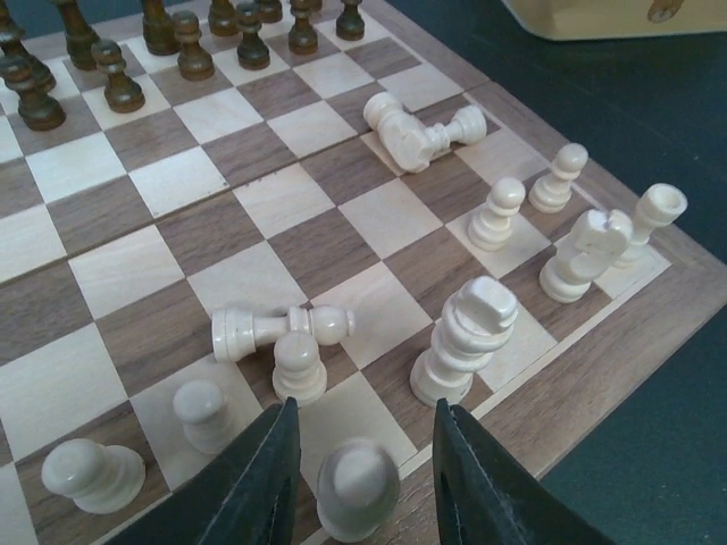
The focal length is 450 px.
How far must the end effector move forward until its tips are level with the board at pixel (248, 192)?
[a] 0.15 metres
[b] 0.10 metres
Answer:
[b] 0.10 metres
how far is the board off the gripper centerline, left or right?
[a] left by 0.05 metres
[b] right by 0.05 metres
Answer:
[a] left by 0.05 metres
Must the end effector translate rightward to align with the pawn at pixel (102, 477)?
[a] No
[b] Yes
Answer:
[a] No
